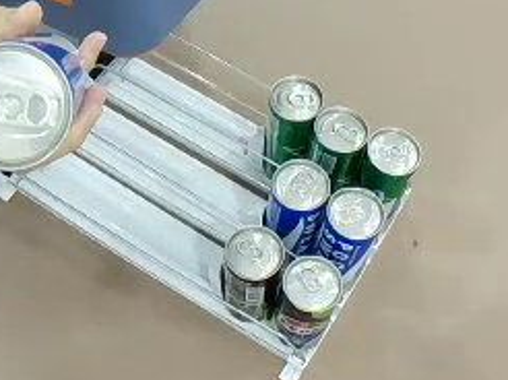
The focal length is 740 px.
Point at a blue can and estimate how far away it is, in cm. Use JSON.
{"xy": [356, 215], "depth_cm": 64.3}
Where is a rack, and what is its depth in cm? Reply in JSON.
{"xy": [168, 178], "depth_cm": 79.1}
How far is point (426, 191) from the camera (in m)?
0.83
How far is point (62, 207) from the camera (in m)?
0.76
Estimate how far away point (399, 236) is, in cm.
79.9
